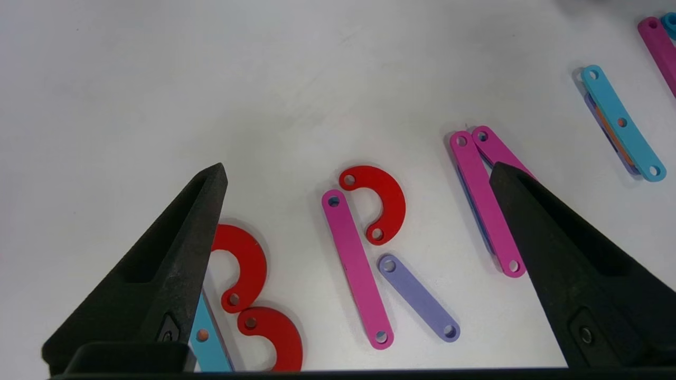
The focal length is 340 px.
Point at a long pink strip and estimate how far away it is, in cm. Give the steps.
Pixel: (470, 165)
Opposite edges: (457, 132), (515, 277)
Size in pixels = √((515 − 457)² + (277 − 132)²) = 156 px
Physical size ≈ 13.0 cm
Depth = focal length × physical size ÷ size in pixels = 340 × 13.0 ÷ 156 = 28.3 cm
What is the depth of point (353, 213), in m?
0.287
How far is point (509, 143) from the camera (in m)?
0.306
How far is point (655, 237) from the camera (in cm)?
30.2
